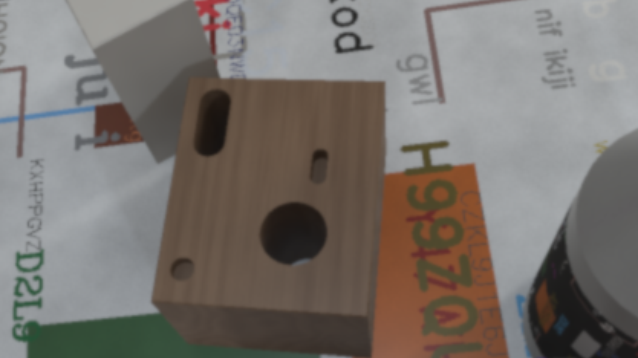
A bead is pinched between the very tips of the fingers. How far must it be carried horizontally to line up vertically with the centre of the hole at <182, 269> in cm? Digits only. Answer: 8
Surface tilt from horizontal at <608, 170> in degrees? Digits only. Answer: 56
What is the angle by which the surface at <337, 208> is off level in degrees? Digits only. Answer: 0
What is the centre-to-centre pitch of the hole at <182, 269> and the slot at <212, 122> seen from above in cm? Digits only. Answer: 6
